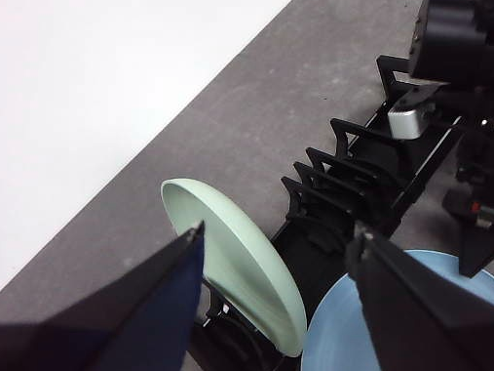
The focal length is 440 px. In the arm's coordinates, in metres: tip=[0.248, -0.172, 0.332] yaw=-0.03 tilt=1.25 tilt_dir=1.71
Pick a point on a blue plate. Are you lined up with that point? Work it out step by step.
Blue plate: pixel (337, 352)
Where the gripper would land, going straight down: below the image
Error right in the image ~ -0.094 m
Error up in the image ~ 0.111 m
Image right, in the arm's axes = (cos(yaw), sin(yaw)) = (cos(-0.03), sin(-0.03)) = (1.000, -0.030)
Image up, in the arm's axes = (-sin(yaw), cos(yaw)) = (0.030, 1.000)
Move = error right * image right + error up * image up = -0.094 * (1.000, -0.030) + 0.111 * (0.030, 1.000) = (-0.091, 0.114) m
New position = tip + move = (0.248, -0.172) + (-0.091, 0.114) = (0.157, -0.058) m
Length of the move = sqrt((-0.091)**2 + 0.114**2) = 0.146 m
Lined up (within 0.02 m)? 0.146 >= 0.02, so no
